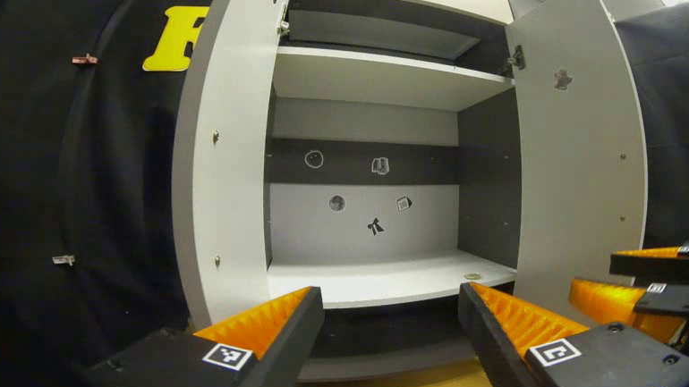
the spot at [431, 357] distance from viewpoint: 47.8 cm
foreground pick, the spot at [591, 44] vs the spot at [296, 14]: the spot at [591, 44]
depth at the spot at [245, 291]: 26.6 cm
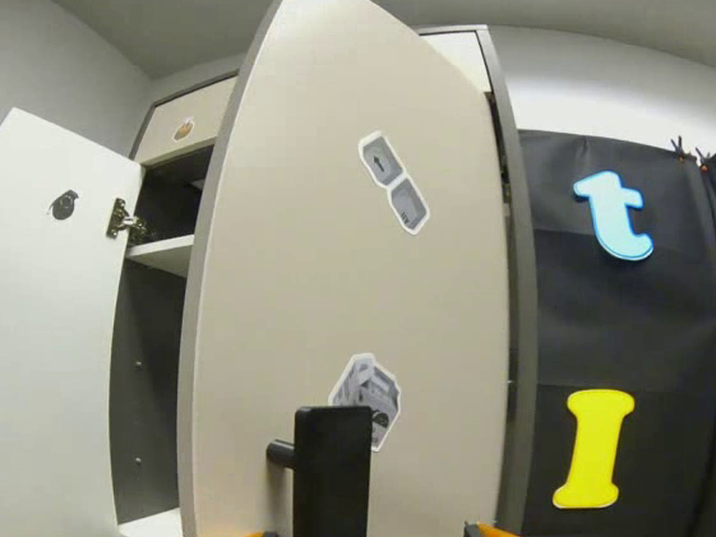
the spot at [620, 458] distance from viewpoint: 66.4 cm
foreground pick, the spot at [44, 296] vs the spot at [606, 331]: the spot at [44, 296]
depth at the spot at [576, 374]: 76.4 cm
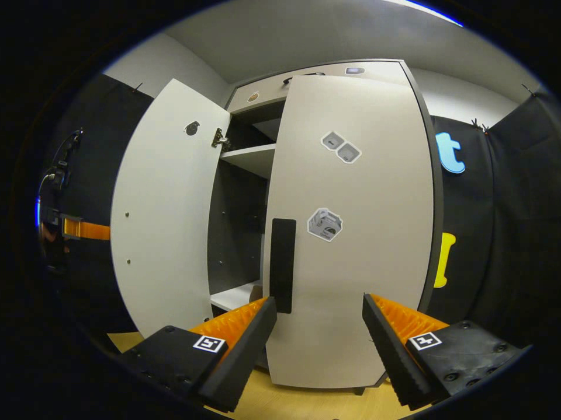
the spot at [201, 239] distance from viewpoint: 45.1 cm
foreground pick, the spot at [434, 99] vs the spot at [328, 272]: the spot at [328, 272]
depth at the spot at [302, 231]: 25.7 cm
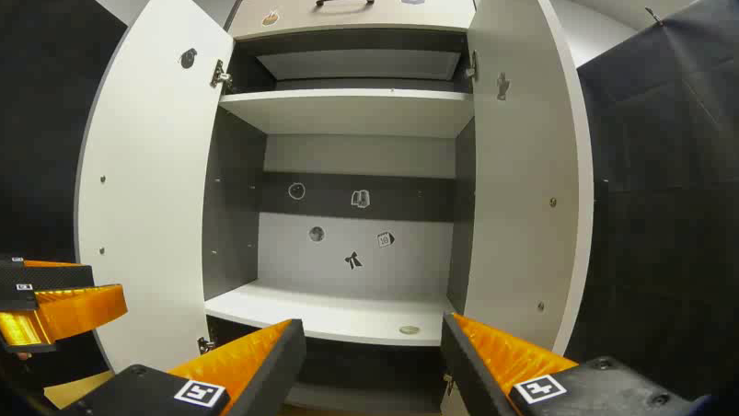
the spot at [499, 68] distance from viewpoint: 31.2 cm
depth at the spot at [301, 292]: 65.8 cm
